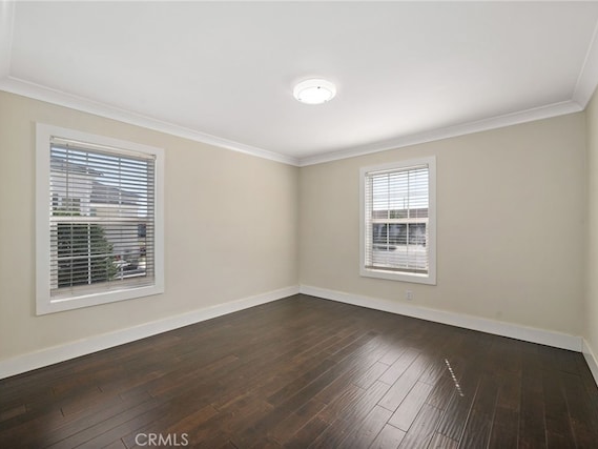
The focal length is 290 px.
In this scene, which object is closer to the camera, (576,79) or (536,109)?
(576,79)

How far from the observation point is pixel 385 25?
1.86 metres

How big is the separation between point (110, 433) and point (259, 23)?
2.76m

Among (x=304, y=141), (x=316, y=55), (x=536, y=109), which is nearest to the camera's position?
(x=316, y=55)

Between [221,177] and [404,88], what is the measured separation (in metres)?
2.66

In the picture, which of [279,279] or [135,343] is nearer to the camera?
[135,343]

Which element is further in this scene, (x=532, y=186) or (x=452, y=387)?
(x=532, y=186)

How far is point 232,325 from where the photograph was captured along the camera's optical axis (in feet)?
12.4

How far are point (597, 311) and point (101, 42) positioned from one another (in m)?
4.43

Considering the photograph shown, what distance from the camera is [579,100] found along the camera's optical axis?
2860 millimetres

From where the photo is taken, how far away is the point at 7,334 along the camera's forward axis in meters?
2.51

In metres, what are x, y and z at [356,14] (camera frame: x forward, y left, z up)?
(1.76, -0.35, 1.28)

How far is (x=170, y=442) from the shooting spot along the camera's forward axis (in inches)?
69.1

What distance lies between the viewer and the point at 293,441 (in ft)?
5.80

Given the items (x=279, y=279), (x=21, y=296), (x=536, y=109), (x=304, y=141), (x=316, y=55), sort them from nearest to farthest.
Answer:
(x=316, y=55)
(x=21, y=296)
(x=536, y=109)
(x=304, y=141)
(x=279, y=279)

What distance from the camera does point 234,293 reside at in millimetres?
4400

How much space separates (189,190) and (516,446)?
3882 millimetres

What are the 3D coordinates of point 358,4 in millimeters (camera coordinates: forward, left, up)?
(1688, -348, 1278)

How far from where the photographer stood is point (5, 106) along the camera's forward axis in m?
2.51

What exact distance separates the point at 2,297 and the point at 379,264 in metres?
4.36

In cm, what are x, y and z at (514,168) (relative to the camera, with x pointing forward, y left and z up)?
(336, -249, 64)

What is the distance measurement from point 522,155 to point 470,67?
1.60 meters

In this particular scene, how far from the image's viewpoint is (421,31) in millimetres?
1905
